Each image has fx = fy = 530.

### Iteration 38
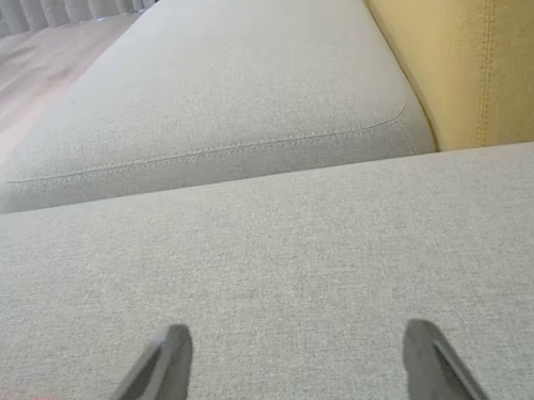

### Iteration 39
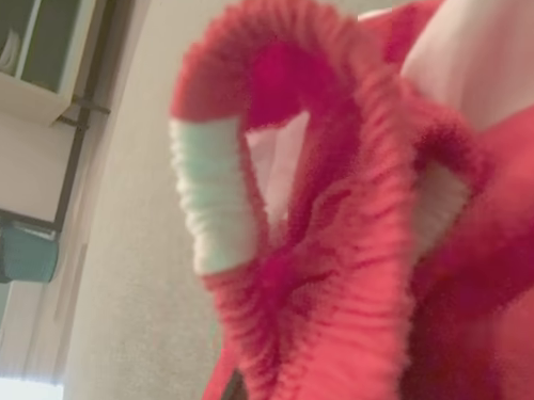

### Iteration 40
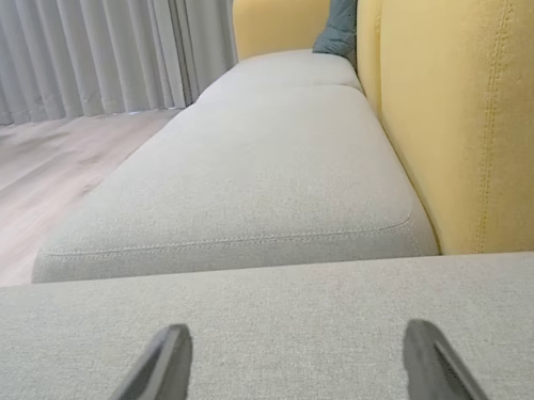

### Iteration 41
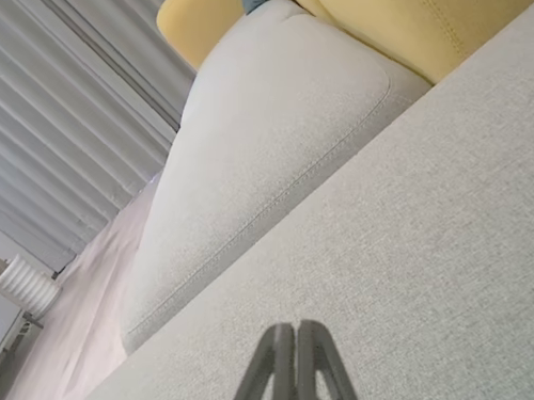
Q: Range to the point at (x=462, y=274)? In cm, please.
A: 23.9 centimetres
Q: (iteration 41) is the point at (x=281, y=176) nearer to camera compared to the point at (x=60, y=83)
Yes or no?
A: yes
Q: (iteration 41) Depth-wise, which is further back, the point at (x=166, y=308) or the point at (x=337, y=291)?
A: the point at (x=166, y=308)
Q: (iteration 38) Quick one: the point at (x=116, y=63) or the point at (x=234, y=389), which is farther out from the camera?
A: the point at (x=116, y=63)
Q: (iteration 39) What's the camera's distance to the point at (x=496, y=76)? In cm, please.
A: 9.9 centimetres
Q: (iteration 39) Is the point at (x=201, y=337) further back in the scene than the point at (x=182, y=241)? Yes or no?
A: no
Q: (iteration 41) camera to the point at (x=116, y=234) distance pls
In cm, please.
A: 352.9 centimetres
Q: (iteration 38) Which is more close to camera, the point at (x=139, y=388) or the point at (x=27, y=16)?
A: the point at (x=139, y=388)
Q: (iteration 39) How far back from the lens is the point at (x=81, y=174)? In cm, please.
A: 226.0 centimetres
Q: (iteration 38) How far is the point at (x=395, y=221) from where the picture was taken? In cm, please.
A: 34.5 centimetres
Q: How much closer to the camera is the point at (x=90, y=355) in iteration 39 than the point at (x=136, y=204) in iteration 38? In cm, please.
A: 8.7 centimetres
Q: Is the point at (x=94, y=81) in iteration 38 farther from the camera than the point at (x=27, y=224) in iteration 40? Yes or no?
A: no
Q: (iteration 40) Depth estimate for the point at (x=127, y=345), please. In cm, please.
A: 38.2 centimetres
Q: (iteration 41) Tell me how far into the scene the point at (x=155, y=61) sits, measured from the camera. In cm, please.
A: 379.9 centimetres
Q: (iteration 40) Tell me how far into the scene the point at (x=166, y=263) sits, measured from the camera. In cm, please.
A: 68.5 centimetres
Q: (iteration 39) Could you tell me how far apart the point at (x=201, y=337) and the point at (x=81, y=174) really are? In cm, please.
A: 217.4 centimetres
